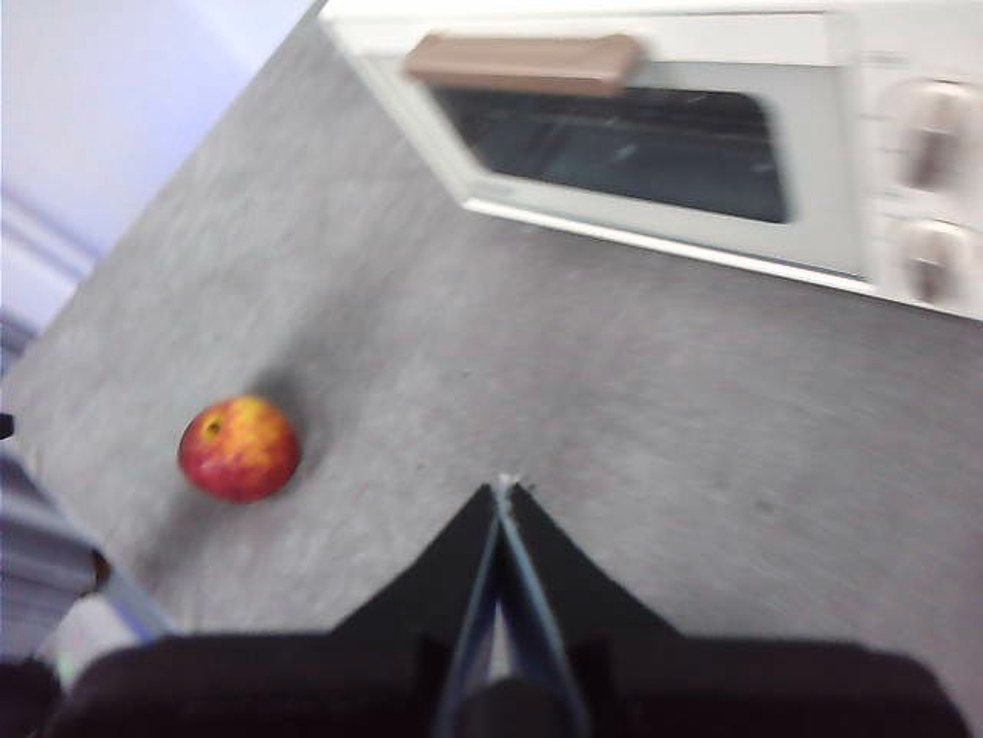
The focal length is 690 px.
### Can you confirm the apple lies to the right of the end effector?
No.

